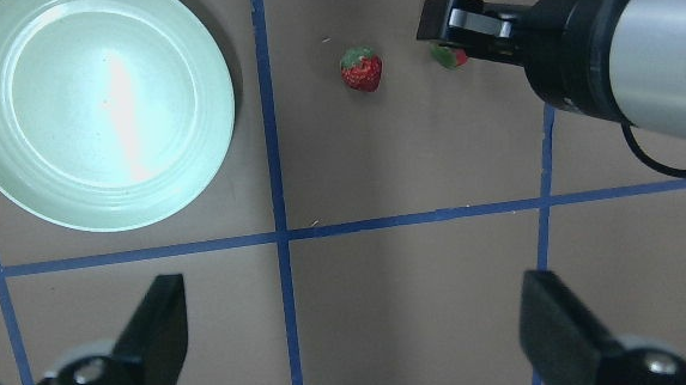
Forward distance along the gripper's axis, fingertips to the plate at (93, 92)?
A. 6.7 inches
B. 10.7 inches
B.
Estimate how far the plate at (93, 92) sits to the left or right of the gripper tips.
A. left: 7.2 inches
B. right: 7.2 inches
A.
How far is the plate at (93, 92) displaced vertically from the end effector's aim, in the end effector frame?
A. up: 1.0 inches
B. down: 1.0 inches
A.
